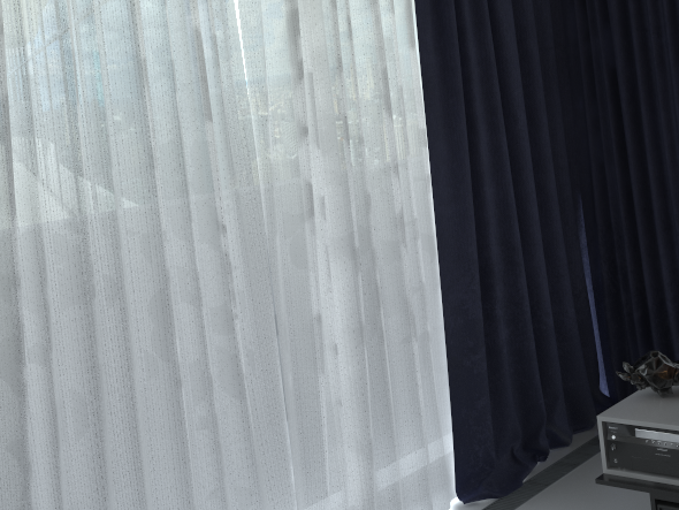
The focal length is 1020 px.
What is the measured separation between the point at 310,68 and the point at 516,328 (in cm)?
158

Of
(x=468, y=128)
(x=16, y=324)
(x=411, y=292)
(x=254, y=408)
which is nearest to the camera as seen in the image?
(x=16, y=324)

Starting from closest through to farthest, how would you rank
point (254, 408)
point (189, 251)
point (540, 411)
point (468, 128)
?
point (189, 251)
point (254, 408)
point (468, 128)
point (540, 411)

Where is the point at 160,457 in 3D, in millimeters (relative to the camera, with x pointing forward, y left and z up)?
(3063, 524, -585)

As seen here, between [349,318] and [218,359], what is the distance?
0.60 metres

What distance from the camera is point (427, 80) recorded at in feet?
13.0

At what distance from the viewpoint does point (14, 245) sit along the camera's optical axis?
2.60 m

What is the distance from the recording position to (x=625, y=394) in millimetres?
4948

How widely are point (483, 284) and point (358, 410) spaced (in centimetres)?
91

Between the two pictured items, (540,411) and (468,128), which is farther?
(540,411)

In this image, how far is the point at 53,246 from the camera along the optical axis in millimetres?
2792

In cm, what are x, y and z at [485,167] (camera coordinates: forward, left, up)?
(422, -60, 36)

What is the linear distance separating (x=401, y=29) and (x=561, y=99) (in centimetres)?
122

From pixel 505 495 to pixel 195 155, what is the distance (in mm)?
1960

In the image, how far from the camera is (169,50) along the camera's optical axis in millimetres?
3008

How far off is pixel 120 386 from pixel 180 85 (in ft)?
2.99

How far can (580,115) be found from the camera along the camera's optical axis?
4791mm

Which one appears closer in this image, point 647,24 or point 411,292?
point 411,292

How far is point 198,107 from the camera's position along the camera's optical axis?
3089 mm

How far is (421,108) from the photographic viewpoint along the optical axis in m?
3.93

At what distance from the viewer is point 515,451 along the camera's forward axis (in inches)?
175

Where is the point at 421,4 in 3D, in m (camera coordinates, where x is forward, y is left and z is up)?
(3.93, -0.33, 0.99)
